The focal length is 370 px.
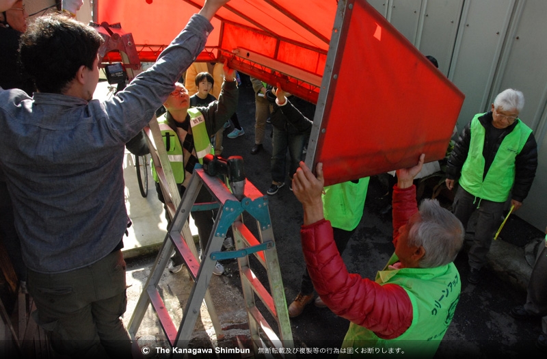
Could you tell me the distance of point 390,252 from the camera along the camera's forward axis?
411cm

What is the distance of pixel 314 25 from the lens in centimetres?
211

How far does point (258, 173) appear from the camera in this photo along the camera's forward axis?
5.78 metres

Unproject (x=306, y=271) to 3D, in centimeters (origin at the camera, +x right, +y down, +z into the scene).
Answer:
(28, 79, 317)

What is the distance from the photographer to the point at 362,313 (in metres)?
1.40

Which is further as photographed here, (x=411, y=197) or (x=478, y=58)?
(x=478, y=58)

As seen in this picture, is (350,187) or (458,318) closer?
(350,187)

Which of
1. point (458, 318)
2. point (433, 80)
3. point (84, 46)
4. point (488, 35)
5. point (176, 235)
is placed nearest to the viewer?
point (84, 46)

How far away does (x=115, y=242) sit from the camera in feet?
5.49

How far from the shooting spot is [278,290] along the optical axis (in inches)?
69.3

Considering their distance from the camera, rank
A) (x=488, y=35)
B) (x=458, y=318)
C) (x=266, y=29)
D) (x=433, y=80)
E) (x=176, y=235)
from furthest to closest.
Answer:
1. (x=488, y=35)
2. (x=458, y=318)
3. (x=266, y=29)
4. (x=176, y=235)
5. (x=433, y=80)

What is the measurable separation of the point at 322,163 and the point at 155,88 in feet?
2.23

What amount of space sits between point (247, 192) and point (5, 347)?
5.07 feet

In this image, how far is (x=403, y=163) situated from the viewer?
176 centimetres

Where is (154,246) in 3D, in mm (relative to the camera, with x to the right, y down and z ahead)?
(-1217, 687, 3783)

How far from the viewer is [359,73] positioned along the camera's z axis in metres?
1.36

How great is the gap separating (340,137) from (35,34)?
114 centimetres

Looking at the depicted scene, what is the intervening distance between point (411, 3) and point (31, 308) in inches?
222

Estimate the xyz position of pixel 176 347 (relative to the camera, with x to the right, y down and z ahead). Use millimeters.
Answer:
(-442, 766, 1687)

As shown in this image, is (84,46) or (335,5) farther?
(335,5)

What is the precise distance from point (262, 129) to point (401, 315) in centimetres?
504

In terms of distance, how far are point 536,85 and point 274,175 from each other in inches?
129

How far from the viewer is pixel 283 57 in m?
2.59
